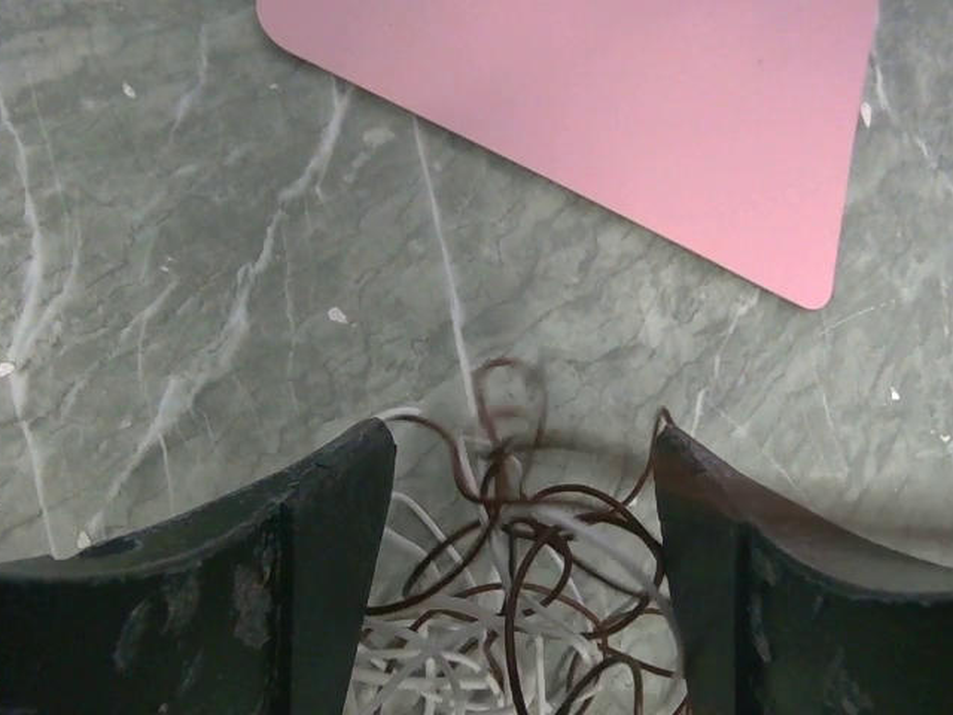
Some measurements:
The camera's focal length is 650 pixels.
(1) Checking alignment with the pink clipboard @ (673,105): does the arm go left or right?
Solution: right
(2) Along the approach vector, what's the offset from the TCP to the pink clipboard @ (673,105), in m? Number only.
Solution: 0.138
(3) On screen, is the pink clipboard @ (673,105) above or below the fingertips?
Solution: above
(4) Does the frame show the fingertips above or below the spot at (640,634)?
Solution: above
